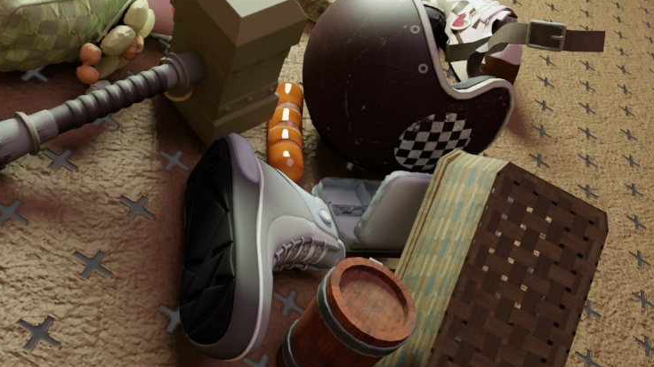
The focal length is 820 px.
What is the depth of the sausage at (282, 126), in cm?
89.8
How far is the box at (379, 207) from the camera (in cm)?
89.3
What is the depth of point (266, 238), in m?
0.668
